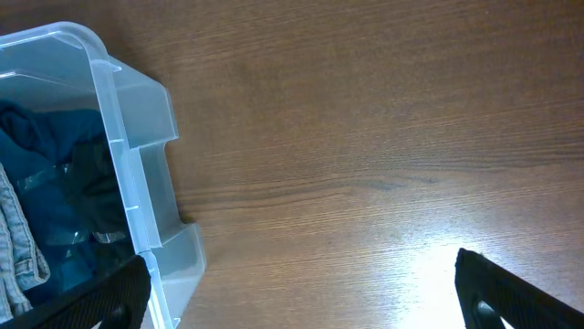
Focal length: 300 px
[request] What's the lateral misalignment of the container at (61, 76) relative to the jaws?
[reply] Left 213 mm
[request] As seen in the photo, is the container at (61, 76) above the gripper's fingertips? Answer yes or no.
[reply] Yes
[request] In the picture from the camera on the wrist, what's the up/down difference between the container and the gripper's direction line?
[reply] Up 32 mm
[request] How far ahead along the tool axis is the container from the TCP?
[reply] 207 mm
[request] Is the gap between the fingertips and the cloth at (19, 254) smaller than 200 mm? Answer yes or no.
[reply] No
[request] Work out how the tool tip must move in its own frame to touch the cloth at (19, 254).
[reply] Left 226 mm, down 99 mm and forward 118 mm
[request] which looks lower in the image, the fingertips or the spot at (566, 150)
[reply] The fingertips
